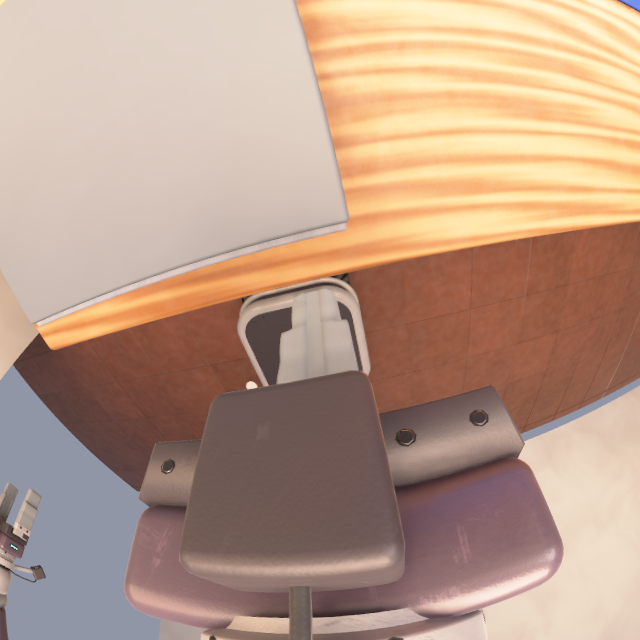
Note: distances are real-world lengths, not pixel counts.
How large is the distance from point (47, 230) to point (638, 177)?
2.290 feet

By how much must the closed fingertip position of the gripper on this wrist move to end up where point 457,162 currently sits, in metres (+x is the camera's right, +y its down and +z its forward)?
(0.149, -0.167, 0.128)

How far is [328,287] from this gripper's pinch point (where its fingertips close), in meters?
0.78

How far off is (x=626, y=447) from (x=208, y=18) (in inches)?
125.94

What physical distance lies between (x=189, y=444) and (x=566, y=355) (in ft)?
6.92

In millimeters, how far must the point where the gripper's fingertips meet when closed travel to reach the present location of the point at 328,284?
821

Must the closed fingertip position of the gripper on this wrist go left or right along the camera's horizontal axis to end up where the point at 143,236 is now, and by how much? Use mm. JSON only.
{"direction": "left", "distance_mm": 91}

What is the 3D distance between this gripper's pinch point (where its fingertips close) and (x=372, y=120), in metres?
0.23

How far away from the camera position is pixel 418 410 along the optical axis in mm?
70

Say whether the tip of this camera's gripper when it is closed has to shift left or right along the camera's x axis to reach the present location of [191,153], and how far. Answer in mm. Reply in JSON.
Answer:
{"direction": "left", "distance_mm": 58}

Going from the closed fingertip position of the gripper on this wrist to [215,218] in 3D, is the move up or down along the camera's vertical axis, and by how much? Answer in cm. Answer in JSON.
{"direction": "up", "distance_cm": 4.6}

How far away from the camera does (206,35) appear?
89 millimetres

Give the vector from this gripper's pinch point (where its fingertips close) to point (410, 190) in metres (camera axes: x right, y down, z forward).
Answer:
(0.097, -0.135, 0.147)

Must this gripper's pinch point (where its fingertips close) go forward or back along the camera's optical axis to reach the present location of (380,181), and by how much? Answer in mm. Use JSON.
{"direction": "forward", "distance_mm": 141}

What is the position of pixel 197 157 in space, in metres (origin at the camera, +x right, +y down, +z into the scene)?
(-0.056, -0.074, 0.122)

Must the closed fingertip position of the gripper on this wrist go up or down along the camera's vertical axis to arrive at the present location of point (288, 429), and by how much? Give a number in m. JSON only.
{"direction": "down", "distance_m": 0.020}

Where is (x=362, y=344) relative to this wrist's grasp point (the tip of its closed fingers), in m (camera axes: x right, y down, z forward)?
(0.142, 0.084, 0.875)

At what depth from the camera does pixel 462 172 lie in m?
0.29

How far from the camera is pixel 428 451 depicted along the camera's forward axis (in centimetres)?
6.0

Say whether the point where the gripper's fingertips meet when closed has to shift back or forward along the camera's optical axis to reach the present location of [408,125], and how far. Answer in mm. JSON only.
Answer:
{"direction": "forward", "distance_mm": 107}
